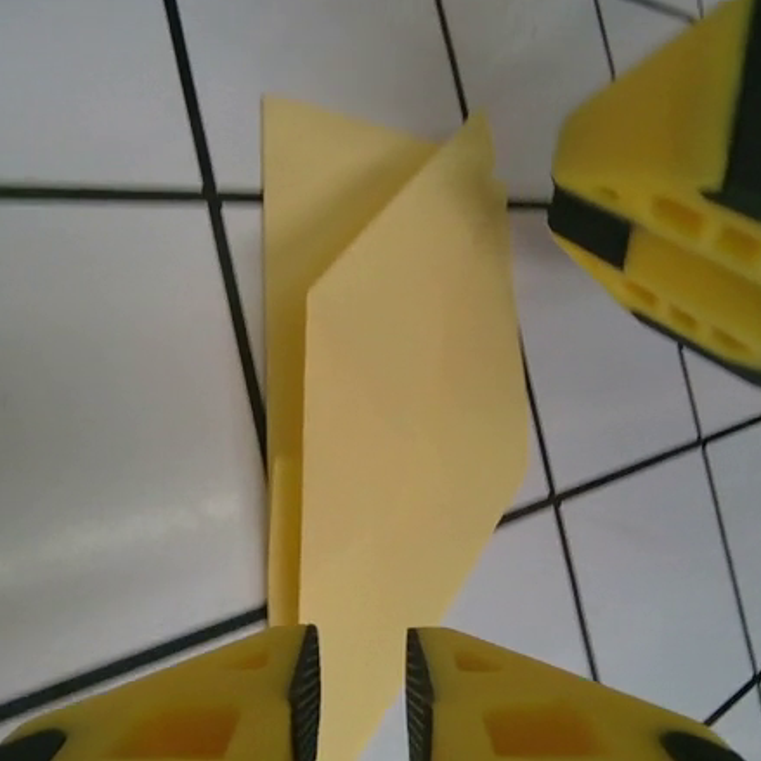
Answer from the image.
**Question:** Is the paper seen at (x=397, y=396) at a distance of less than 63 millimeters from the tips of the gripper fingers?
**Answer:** No

